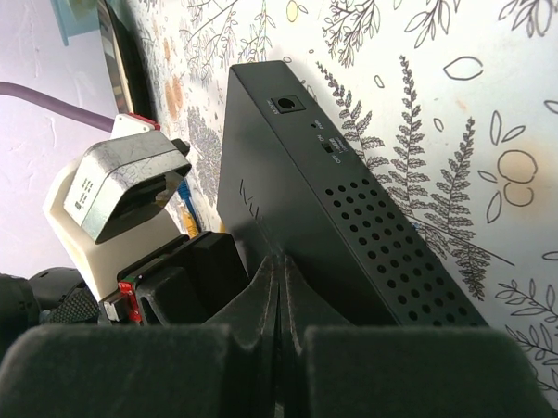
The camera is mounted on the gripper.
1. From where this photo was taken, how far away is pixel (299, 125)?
about 13.4 cm
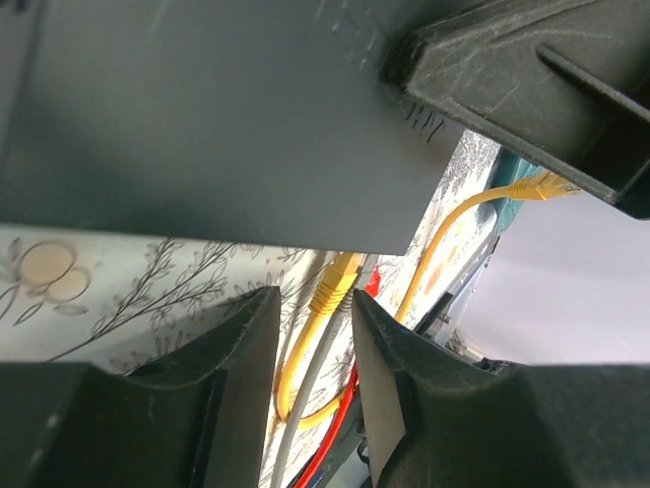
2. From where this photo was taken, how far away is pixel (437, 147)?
about 15.4 cm
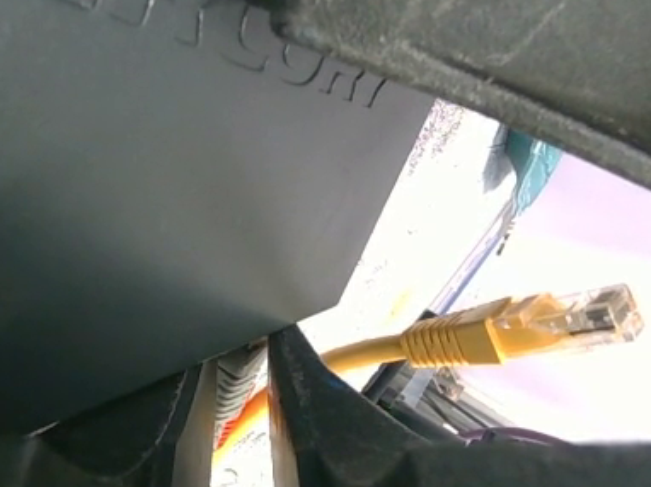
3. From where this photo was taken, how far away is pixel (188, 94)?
about 7.2 cm
